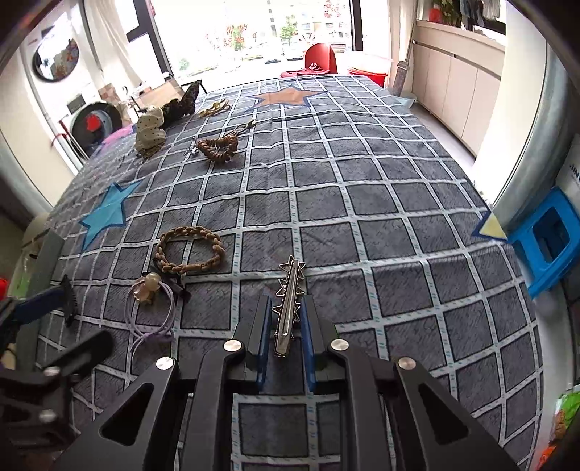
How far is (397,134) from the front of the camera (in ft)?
0.736

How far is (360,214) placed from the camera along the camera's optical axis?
162 millimetres

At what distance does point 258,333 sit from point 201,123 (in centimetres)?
35.8

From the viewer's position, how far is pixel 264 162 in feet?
0.703

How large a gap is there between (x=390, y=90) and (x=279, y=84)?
5.297ft

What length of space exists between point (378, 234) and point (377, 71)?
185.6 centimetres

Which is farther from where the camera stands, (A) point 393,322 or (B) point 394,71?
(B) point 394,71

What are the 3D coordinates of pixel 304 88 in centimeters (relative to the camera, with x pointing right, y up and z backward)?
(4.0, 30.7, -35.1)

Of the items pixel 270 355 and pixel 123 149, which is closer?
pixel 270 355

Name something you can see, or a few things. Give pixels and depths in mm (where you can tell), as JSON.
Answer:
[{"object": "gold chain", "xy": [216, 107]}, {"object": "silver metal hair clip", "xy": [288, 308], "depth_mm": 124}, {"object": "checked star-patterned bedcover", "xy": [363, 203], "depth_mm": 168}, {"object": "polka-dot fabric scrunchie", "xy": [150, 127], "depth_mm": 284}]

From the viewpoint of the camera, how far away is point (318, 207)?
17.2cm

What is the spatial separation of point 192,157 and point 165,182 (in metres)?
0.051

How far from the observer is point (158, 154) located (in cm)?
28.0

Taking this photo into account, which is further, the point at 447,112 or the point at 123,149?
the point at 447,112

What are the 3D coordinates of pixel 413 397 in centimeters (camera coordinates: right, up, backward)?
(3.9, -4.5, -4.7)

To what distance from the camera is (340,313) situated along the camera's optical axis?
12.5 centimetres

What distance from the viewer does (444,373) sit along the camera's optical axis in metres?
0.090

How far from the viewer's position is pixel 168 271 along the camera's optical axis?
152 millimetres
